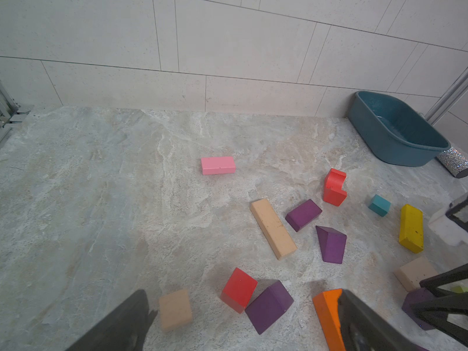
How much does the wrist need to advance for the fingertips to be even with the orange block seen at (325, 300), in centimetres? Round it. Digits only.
8

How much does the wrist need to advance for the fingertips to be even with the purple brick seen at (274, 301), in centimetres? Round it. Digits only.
7

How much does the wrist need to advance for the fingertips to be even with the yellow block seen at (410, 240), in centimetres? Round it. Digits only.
18

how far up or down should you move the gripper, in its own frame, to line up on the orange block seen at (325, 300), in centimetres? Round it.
13 down

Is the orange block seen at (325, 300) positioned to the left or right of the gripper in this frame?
right

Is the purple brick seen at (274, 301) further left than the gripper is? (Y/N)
N.

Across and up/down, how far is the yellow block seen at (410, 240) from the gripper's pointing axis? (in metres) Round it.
0.27 to the right, 0.14 down

